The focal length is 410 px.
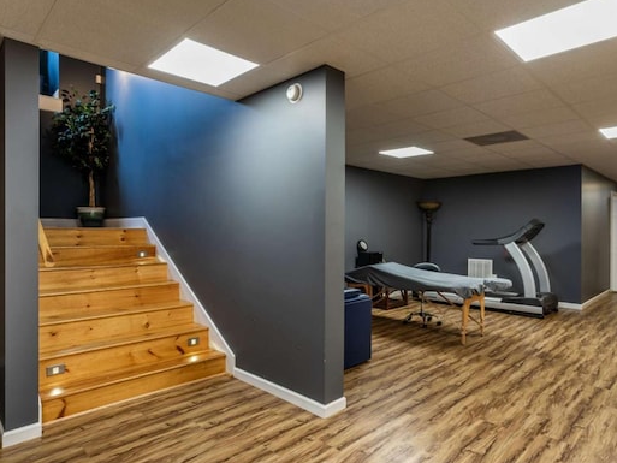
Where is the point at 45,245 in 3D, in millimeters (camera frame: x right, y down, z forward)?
(-2227, 121, 3365)

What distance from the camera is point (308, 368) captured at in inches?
114

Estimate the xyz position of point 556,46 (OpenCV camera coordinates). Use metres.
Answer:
(1.49, -1.12, 2.52)

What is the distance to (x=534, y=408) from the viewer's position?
306 cm

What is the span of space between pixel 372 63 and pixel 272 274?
1661 mm

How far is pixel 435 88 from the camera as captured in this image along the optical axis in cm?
321

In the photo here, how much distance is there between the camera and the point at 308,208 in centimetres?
286

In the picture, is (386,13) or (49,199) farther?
(49,199)

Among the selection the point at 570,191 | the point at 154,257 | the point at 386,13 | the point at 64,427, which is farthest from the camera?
the point at 570,191

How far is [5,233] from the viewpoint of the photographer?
231 cm

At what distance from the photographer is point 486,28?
2258mm

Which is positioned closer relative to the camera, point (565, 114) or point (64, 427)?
point (64, 427)

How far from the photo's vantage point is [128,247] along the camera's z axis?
14.4 ft

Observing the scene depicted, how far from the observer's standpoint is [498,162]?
262 inches

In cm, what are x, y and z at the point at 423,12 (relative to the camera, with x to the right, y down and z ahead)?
(58, -111, 209)

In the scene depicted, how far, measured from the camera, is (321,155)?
2.77 m

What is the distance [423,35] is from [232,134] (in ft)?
5.75

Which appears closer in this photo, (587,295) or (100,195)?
(100,195)

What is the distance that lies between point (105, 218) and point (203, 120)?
2640mm

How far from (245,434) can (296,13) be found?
245 cm

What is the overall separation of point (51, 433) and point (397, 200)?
6.79m

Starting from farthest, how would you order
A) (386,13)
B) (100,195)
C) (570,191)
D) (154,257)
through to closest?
(570,191), (100,195), (154,257), (386,13)

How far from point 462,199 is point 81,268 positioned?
6918mm
